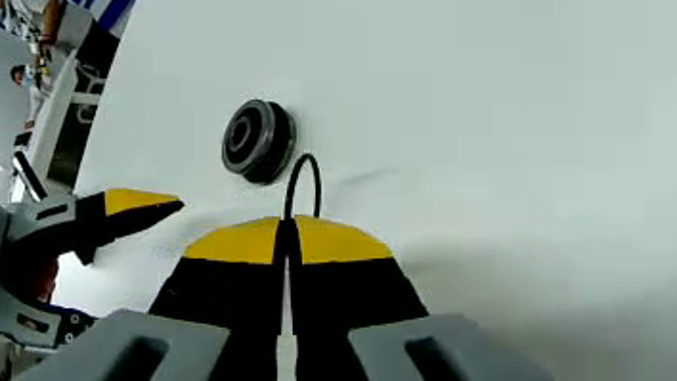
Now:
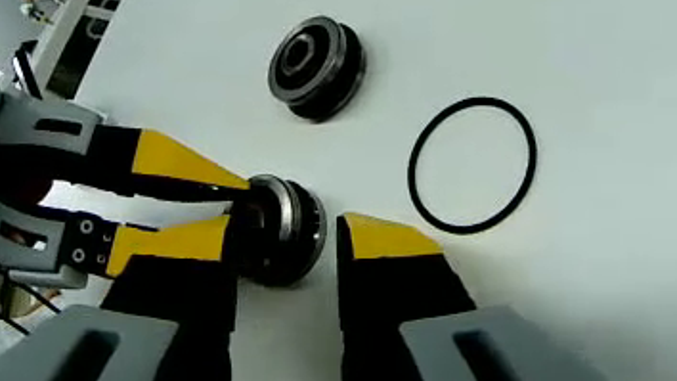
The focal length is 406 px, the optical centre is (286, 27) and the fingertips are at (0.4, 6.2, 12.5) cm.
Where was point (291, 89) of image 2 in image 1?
[238, 162]
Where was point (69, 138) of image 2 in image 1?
[62, 215]
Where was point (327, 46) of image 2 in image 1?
[260, 124]
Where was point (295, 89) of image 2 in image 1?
[240, 162]
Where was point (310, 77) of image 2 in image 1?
[250, 150]
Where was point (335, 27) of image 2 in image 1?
[265, 107]
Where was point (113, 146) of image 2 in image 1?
[90, 208]
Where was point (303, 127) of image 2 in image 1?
[254, 189]
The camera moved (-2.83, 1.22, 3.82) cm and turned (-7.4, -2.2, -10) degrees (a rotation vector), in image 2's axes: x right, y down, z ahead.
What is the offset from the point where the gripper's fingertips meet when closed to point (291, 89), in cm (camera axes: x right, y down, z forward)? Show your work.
Same point in image 1: (238, 162)
Lens distortion: too large to triangulate
Depth ≈ 16.7 cm
Right of the camera = (x - centre x) * depth / focal length = (291 - 286) * 16.7 / 406 = 0.2 cm
Down from the camera = (y - centre y) * depth / focal length = (89 - 27) * 16.7 / 406 = 2.6 cm
Offset = (right, down, depth) - fingertips = (0.2, 2.6, 16.7) - (0.4, 6.2, 12.5) = (-0.2, -3.6, 4.2) cm
Between the fingers? no
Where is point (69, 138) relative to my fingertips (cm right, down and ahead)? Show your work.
Same point in image 1: (62, 215)
Lens distortion: too large to triangulate
Depth ≈ 15.1 cm
Right of the camera ≈ -9.3 cm
Down from the camera ≈ 4.8 cm
Offset = (right, down, depth) - fingertips = (-9.3, 4.8, 15.1) - (0.4, 6.2, 12.5) = (-9.7, -1.4, 2.6) cm
Between the fingers? no
